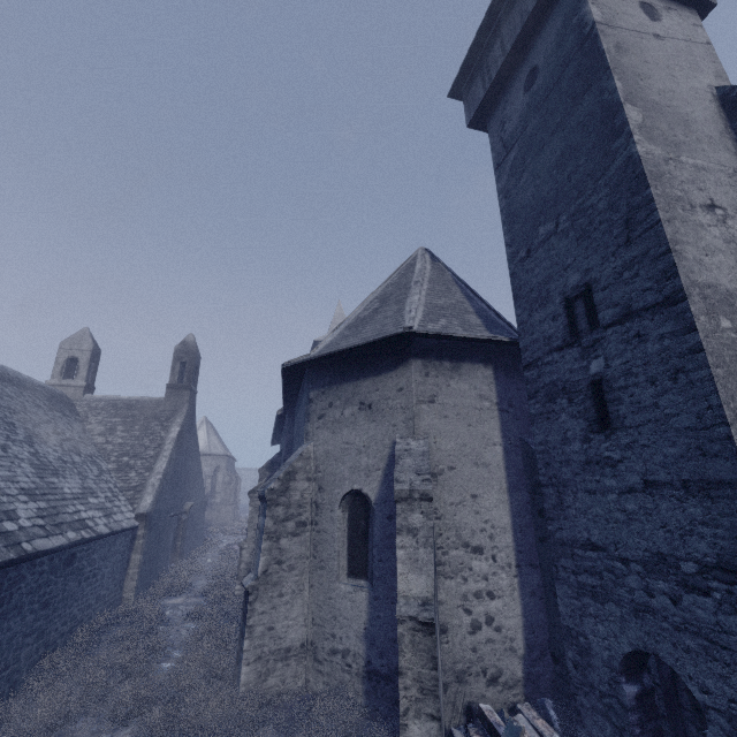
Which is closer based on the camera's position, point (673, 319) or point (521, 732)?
point (673, 319)

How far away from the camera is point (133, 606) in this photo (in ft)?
40.0

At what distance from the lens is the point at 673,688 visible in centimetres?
533

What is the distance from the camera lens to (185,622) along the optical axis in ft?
38.2

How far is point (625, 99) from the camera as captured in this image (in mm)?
5992

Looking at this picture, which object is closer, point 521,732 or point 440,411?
point 521,732

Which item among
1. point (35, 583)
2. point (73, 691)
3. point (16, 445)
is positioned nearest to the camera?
point (73, 691)

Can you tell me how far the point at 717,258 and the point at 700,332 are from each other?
4.81ft

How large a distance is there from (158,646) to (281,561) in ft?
15.6

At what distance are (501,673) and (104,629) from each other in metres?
11.3

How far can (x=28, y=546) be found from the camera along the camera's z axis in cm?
771

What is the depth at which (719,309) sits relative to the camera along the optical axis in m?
4.86

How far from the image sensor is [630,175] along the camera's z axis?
5.70 metres

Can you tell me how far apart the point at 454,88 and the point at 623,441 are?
10.8m

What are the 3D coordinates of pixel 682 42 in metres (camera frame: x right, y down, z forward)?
(6.13, -6.38, 7.20)

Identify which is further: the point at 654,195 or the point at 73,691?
the point at 73,691

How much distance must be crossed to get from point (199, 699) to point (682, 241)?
11106mm

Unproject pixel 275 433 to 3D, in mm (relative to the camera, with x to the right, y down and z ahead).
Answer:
(-5389, 3782, 21422)

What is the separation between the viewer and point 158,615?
11.2 m

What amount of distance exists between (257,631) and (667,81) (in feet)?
42.6

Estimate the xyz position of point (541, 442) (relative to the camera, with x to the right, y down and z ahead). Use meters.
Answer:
(3.39, 1.45, 7.21)

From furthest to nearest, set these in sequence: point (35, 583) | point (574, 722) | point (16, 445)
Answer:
point (16, 445)
point (35, 583)
point (574, 722)

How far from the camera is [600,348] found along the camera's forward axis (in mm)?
6027
